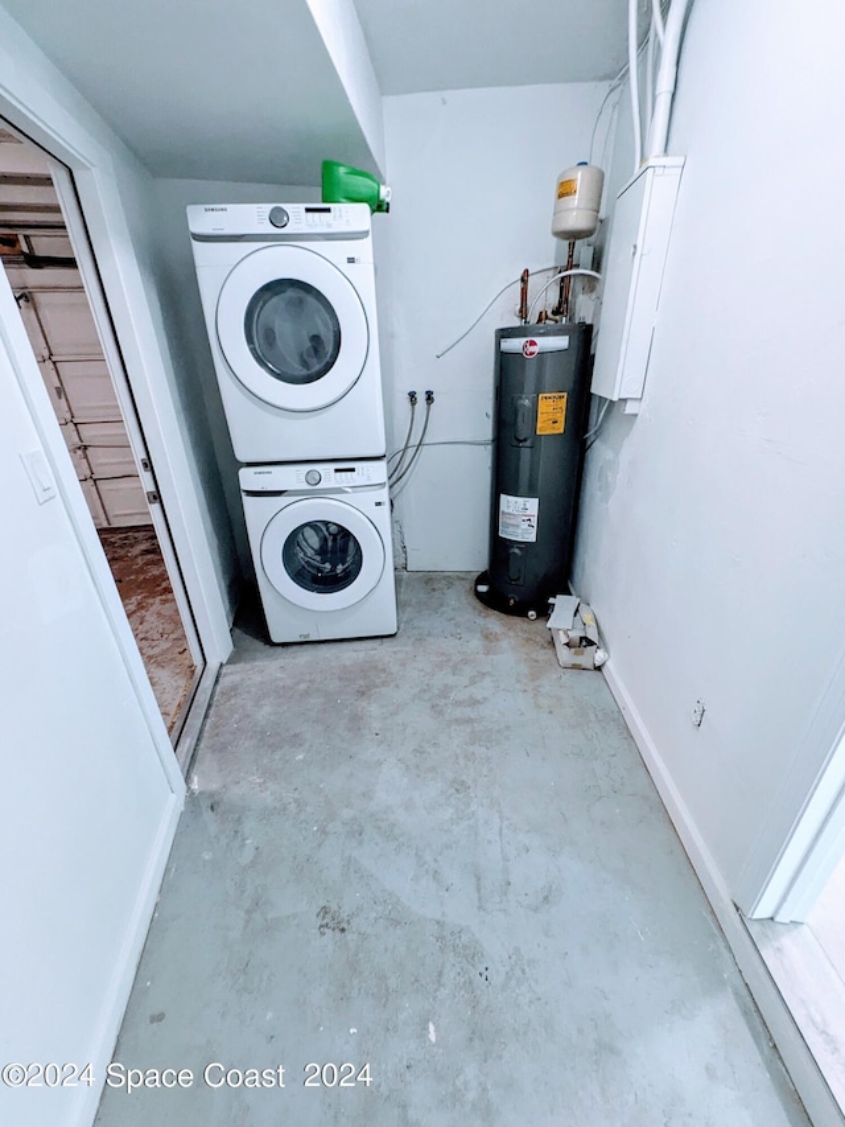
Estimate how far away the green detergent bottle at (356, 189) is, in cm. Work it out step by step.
Opposite edges: (321, 180), (391, 195)
True size ≈ 25.1 cm
Size in the image = sqrt((391 - 321)^2 + (195 - 180)^2) = 72 px
Focal length ≈ 450 px
Distance = focal length * true size / size in the image = 450 * 25.1 / 72 = 156.9 cm
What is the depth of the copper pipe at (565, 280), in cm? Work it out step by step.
Opposite edges: (568, 241), (559, 320)
True size ≈ 37.2 cm
Size in the image = sqrt((568 - 559)^2 + (320 - 241)^2) = 80 px
Distance = focal length * true size / size in the image = 450 * 37.2 / 80 = 209.2 cm
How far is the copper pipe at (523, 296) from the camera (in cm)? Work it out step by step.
Opposite edges: (524, 269), (522, 323)
True size ≈ 25.5 cm
Size in the image = sqrt((524 - 522)^2 + (323 - 269)^2) = 54 px
Distance = focal length * true size / size in the image = 450 * 25.5 / 54 = 212.5 cm
